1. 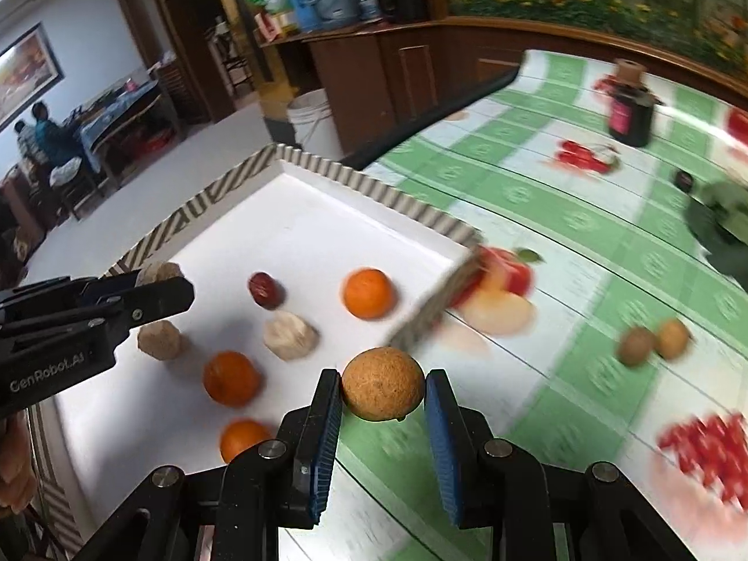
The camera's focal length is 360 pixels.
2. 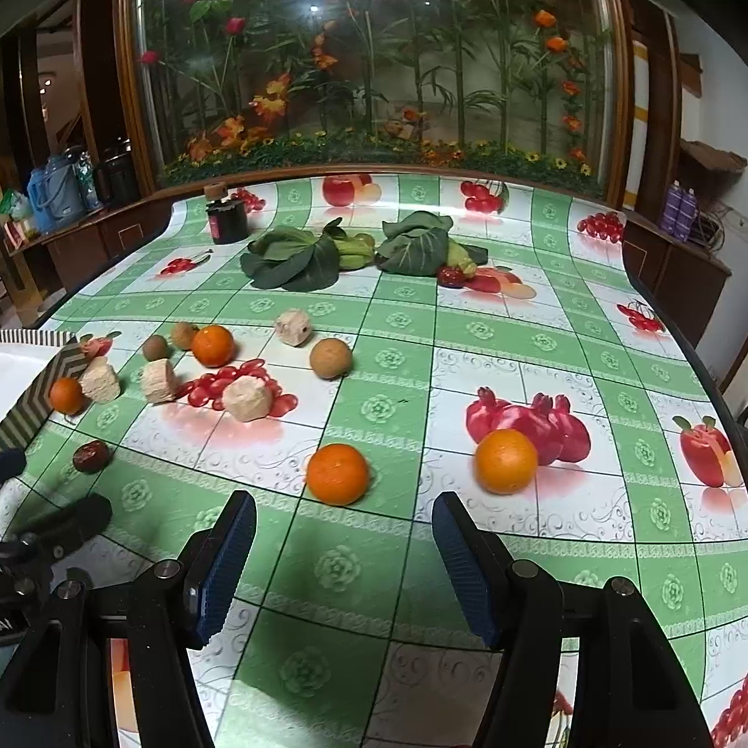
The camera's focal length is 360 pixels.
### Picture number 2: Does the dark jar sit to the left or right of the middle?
left

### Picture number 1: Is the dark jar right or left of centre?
right

